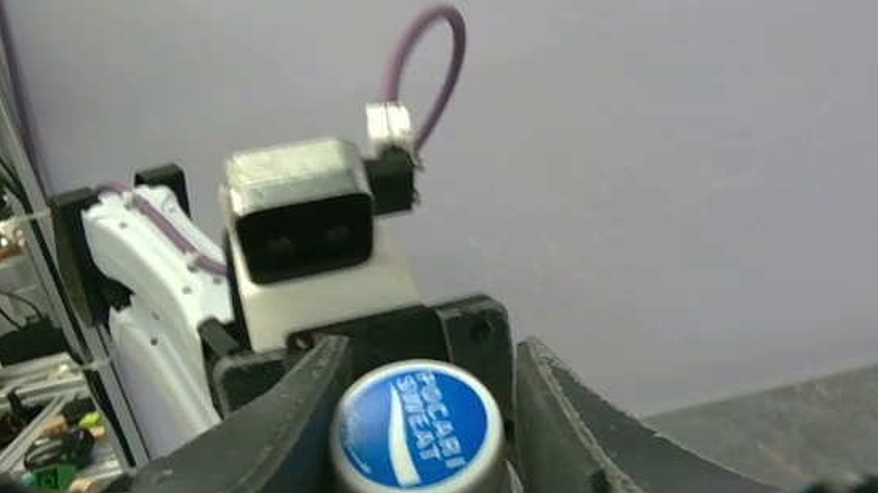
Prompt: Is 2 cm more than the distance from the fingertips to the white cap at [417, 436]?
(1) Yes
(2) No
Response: (2)

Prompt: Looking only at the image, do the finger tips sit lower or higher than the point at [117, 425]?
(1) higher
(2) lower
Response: (1)

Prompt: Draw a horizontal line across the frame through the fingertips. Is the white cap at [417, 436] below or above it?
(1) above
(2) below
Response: (2)

